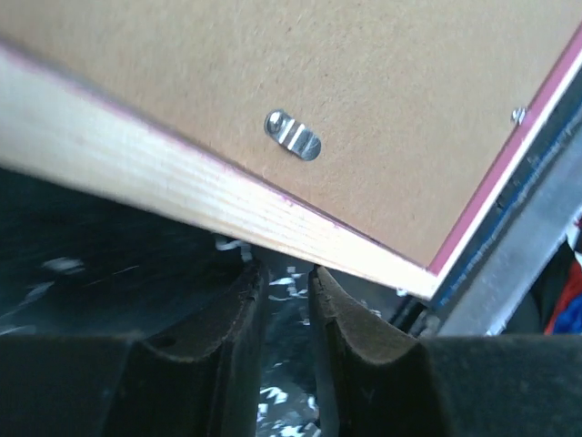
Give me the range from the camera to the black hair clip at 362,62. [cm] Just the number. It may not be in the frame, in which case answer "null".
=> null
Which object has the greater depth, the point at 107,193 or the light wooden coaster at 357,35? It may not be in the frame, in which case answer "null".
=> null
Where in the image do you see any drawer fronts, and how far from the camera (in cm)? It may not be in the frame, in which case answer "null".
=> null
